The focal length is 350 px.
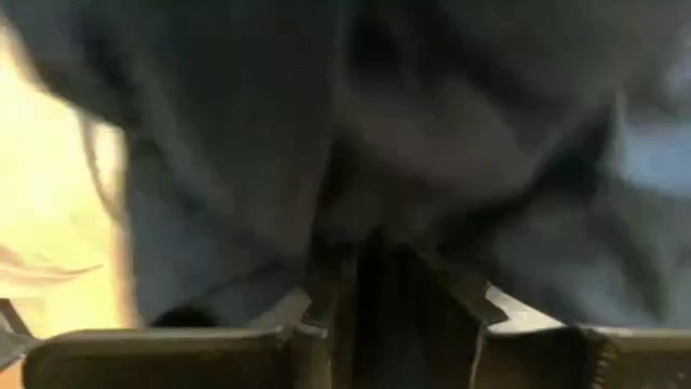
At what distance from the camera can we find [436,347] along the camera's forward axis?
80mm

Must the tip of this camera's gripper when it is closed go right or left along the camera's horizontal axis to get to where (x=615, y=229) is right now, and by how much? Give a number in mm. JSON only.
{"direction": "right", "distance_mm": 81}

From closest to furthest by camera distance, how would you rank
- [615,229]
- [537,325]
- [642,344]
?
[642,344]
[537,325]
[615,229]

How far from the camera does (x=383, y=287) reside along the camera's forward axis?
10.2cm

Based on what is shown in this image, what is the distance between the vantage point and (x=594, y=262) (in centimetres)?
12.2

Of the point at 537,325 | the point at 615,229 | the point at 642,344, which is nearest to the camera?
the point at 642,344

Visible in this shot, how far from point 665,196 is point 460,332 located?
0.103 meters

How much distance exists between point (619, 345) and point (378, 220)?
0.072 m

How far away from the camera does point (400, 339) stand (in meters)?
0.100

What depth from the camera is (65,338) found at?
0.115 feet

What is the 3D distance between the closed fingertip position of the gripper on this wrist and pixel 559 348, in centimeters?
7.0

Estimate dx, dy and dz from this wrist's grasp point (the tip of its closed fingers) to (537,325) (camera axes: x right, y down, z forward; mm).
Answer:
(21, 3, -51)

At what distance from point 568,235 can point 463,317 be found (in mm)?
77

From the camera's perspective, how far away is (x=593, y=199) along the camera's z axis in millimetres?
120

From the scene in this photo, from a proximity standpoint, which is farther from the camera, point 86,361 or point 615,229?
point 615,229

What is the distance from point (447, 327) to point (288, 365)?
0.047 m

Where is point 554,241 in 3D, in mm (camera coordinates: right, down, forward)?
(69, 15, 119)

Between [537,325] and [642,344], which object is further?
[537,325]

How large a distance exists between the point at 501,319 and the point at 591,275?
8.4 cm

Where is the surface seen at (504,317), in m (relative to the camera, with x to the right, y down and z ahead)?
(0.027, 0.021, 0.062)

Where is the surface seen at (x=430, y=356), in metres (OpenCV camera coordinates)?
(0.019, 0.039, 0.085)

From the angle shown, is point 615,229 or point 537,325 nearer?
point 537,325

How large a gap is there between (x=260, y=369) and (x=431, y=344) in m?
0.058

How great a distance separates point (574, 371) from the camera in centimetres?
3.8

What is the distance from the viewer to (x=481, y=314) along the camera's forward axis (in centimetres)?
6.3

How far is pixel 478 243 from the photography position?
0.113 metres
